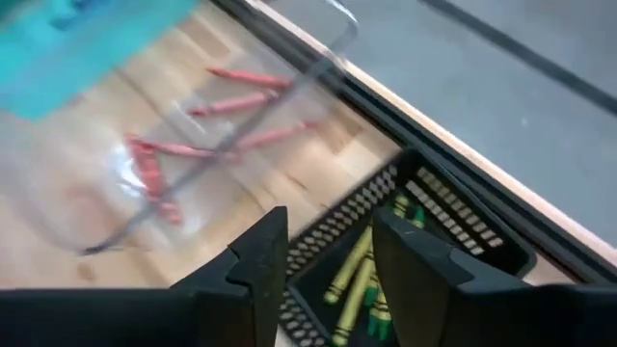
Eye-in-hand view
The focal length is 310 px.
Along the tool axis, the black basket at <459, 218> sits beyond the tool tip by 11.1 centimetres.
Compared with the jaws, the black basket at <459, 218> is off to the right.
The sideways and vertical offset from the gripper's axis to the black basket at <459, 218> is 10.5 centimetres right and 6.0 centimetres down.
